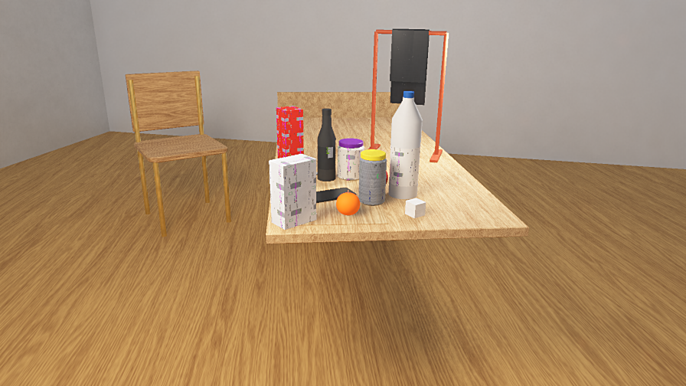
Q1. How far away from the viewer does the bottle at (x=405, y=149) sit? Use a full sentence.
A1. From the lens, the bottle at (x=405, y=149) is about 1.41 m away.

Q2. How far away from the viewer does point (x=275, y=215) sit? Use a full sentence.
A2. From the lens, point (x=275, y=215) is about 1.26 m away.

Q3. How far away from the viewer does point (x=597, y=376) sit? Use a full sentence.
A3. From the lens, point (x=597, y=376) is about 1.73 m away.

